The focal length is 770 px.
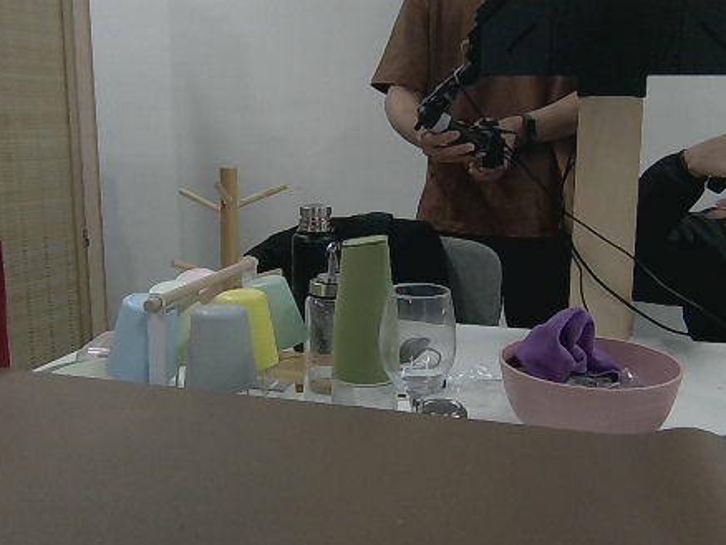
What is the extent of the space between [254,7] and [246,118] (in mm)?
372

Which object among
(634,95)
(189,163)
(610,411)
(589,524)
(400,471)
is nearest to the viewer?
(589,524)

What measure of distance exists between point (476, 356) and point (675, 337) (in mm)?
377

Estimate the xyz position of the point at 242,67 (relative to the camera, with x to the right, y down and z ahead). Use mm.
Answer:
(-413, -707, 2650)

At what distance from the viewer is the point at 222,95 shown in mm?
2686

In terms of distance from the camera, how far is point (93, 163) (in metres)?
2.14

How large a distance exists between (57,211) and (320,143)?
98.0 cm

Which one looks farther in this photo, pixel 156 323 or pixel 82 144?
pixel 82 144

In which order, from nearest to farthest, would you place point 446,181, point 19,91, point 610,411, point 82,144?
point 610,411, point 446,181, point 19,91, point 82,144

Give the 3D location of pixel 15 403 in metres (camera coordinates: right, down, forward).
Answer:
(-0.308, 0.116, 0.697)

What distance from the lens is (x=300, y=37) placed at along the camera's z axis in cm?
258.2

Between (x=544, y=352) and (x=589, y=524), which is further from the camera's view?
(x=544, y=352)

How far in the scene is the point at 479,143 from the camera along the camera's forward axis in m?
1.49

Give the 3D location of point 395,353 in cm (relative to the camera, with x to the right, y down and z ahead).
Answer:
(3.1, 7.7, 73.0)

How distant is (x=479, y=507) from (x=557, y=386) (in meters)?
0.28

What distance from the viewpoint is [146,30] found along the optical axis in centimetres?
270.7

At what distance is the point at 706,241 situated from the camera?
1.40 metres

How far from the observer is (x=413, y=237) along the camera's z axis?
147.0cm

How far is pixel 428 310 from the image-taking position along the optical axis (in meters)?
0.72

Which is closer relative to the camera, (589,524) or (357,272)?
(589,524)

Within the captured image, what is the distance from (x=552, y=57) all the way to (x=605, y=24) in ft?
0.29

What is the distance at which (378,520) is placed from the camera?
0.50 metres

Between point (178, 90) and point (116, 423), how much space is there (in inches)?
88.44
